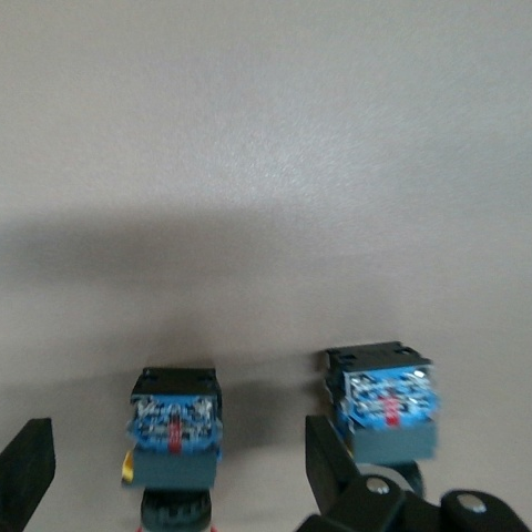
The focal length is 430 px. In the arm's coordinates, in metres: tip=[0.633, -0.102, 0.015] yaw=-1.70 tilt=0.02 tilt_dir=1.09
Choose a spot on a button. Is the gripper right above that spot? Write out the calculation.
Button: at (172, 438)
Spot straight below the gripper: (179, 423)
Gap right in the picture ≈ -0.002 m
Gap up in the picture ≈ -0.004 m
Picture right, in the arm's axes = (cos(yaw), sin(yaw)) = (cos(-1.70), sin(-1.70)) = (-0.129, -0.992)
Picture up, in the arm's axes = (-sin(yaw), cos(yaw)) = (0.992, -0.129)
Move = gap right * picture right + gap up * picture up = -0.002 * (-0.129, -0.992) + (-0.004) * (0.992, -0.129) = (-0.004, 0.003) m
Target = tip + move = (0.633, -0.102) + (-0.004, 0.003) = (0.629, -0.099) m
Distance to move = sqrt((-0.004)^2 + 0.003^2) = 0.005 m
Lined up (within 0.02 m)? 0.005 < 0.02, so yes
